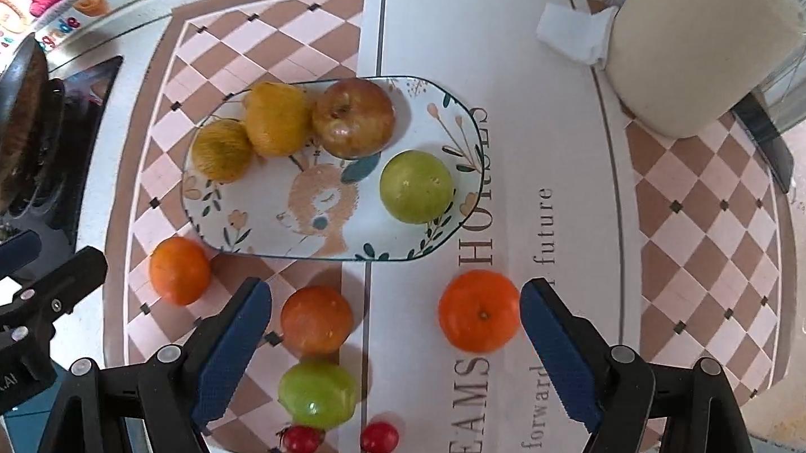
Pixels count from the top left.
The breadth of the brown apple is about 6.0 centimeters.
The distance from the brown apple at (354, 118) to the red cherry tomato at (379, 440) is 25.2 centimeters.
